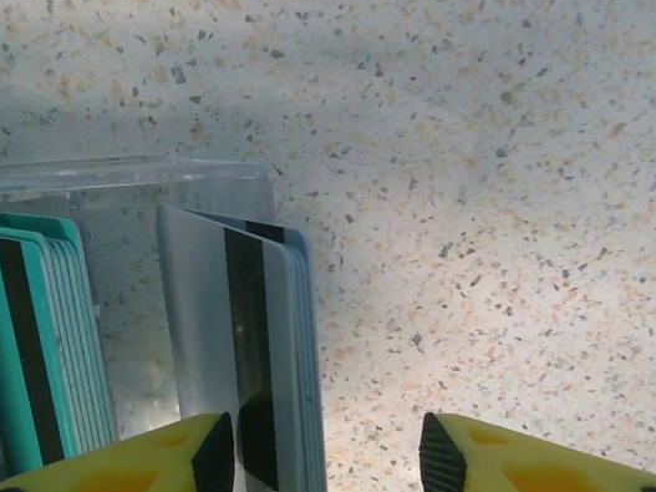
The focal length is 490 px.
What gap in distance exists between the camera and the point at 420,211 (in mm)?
158

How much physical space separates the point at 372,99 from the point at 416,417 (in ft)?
0.361

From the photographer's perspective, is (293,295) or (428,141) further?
(428,141)

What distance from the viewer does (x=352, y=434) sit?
169mm

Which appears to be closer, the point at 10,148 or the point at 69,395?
the point at 69,395

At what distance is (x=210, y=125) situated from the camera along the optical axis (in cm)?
14.0

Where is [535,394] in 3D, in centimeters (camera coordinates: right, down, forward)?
(7.8, 5.6, 18.2)

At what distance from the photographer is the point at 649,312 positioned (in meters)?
0.185

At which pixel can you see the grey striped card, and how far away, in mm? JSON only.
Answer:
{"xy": [247, 325], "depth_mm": 96}

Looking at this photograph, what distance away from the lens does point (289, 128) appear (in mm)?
145

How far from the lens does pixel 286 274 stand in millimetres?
81

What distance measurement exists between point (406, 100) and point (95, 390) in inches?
4.56

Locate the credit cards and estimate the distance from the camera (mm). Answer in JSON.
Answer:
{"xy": [21, 325], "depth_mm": 93}

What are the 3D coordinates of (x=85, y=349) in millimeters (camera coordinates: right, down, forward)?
(-46, 19, 90)

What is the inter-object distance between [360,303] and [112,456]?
10.0 cm

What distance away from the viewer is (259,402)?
9.6 cm

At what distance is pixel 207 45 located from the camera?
136 mm

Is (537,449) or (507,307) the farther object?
(507,307)
